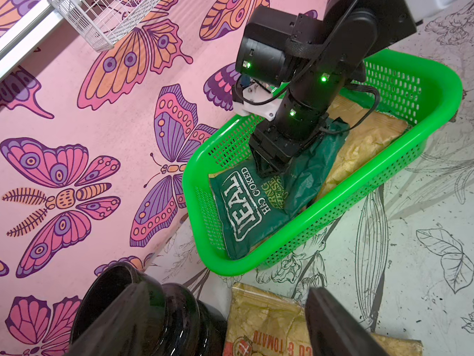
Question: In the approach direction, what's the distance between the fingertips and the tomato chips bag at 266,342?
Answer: 10.8 centimeters.

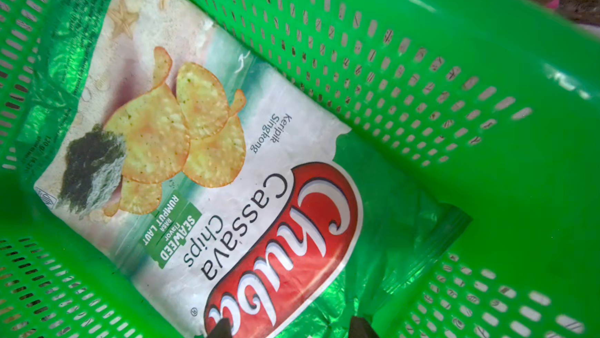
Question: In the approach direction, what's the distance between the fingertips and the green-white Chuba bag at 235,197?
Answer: 7.9 centimeters.

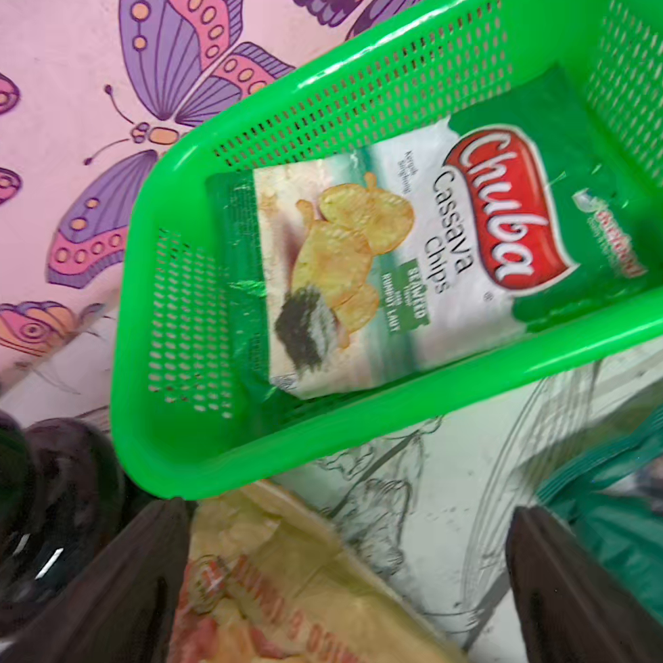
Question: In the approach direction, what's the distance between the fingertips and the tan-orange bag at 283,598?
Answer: 8.5 centimeters.

